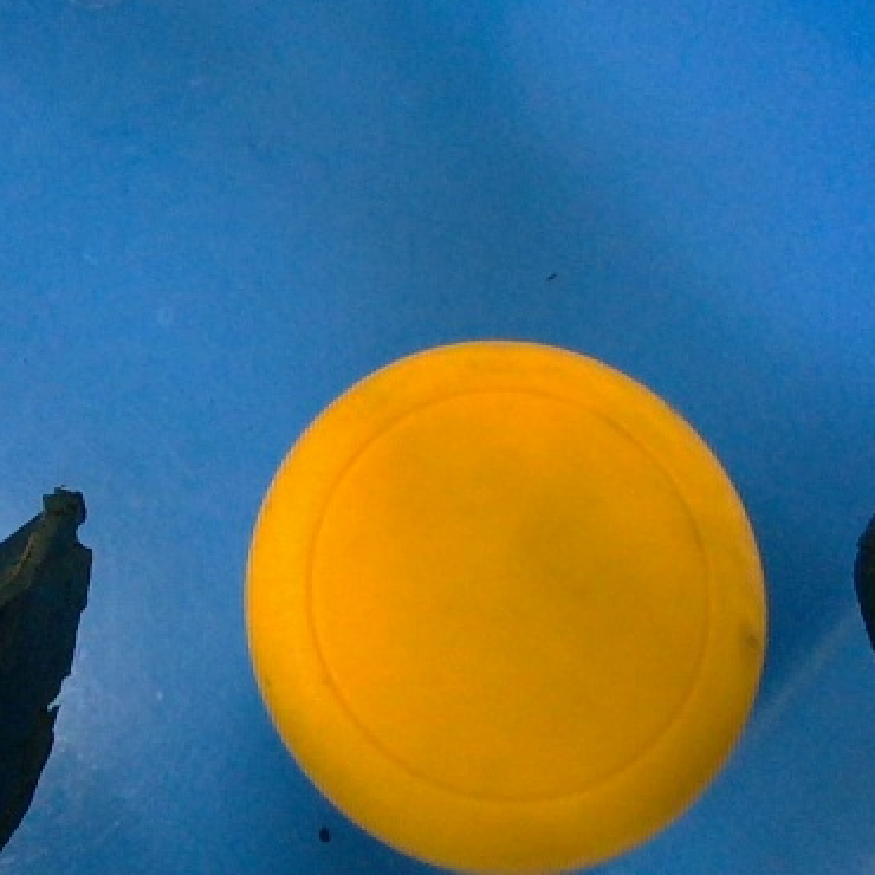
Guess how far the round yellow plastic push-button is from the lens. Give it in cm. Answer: 6.7 cm.
